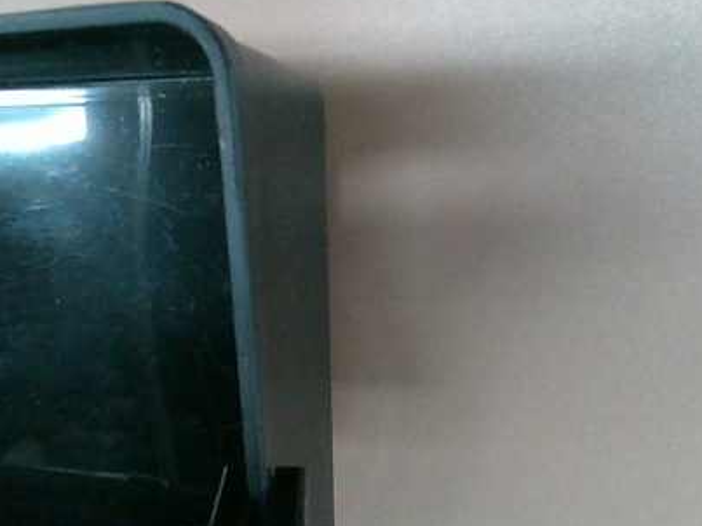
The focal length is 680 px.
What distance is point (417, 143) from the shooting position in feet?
0.825

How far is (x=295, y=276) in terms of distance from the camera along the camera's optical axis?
0.168 metres

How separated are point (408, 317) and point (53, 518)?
0.163m

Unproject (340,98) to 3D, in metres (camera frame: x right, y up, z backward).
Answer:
(-0.004, 0.062, -0.252)

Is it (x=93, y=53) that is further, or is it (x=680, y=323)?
(x=680, y=323)

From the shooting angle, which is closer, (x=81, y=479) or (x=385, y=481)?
(x=81, y=479)

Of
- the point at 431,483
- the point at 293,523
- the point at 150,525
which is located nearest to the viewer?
the point at 293,523

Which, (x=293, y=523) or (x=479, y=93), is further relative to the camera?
(x=479, y=93)

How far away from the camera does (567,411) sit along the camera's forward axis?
269 mm

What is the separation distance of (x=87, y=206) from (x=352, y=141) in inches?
3.90

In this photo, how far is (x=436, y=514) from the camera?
0.295 meters

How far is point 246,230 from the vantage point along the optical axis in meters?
0.120

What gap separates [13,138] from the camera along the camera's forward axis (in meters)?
0.215

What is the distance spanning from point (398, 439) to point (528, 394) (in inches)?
2.29

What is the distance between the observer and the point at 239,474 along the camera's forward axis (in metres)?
0.157

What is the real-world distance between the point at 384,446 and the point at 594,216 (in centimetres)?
12.8

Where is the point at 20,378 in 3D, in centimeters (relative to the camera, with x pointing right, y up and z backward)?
(-12.5, -4.4, -24.6)

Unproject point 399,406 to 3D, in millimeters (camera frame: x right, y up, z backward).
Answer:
(20, -60, -284)

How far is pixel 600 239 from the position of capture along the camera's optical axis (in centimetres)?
24.8

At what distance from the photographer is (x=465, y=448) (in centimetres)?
28.3

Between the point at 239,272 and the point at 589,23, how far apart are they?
0.549 feet

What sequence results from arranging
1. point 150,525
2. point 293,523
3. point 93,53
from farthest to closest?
1. point 150,525
2. point 93,53
3. point 293,523

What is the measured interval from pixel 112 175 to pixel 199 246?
0.037m
